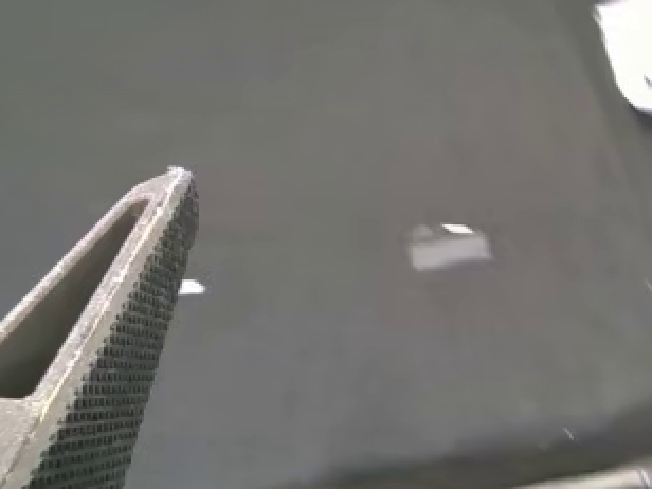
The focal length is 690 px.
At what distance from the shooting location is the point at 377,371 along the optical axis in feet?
1.584

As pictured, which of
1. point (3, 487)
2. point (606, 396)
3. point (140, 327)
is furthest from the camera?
point (606, 396)

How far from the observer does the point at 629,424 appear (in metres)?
0.462

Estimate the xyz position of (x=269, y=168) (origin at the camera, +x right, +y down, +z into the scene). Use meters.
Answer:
(-0.043, -0.061, 0.562)

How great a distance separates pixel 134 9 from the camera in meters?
0.645

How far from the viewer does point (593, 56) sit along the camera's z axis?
0.624m

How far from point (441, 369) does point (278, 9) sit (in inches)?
14.54

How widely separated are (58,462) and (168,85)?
1.819 ft

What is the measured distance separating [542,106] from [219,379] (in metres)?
0.361

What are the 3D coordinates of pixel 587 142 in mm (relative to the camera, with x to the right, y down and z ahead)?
(227, -88, 577)

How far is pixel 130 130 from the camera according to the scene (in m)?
0.579

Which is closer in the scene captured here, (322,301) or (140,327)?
(140,327)

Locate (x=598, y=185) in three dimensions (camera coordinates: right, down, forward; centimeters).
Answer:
(22.9, -5.0, 55.7)

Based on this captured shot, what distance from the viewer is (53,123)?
0.582 metres

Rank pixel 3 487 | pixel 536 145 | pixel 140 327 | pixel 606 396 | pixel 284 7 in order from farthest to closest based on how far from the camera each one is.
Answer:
pixel 284 7 > pixel 536 145 > pixel 606 396 > pixel 140 327 > pixel 3 487

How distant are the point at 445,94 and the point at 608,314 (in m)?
0.236

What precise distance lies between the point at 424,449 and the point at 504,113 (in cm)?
30.1

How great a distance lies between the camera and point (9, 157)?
566mm

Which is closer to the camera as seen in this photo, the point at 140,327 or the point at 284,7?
the point at 140,327

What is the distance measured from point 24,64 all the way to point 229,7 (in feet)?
0.602

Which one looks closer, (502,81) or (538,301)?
(538,301)

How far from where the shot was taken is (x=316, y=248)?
1.735 feet

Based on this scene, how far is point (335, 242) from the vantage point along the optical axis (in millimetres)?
532
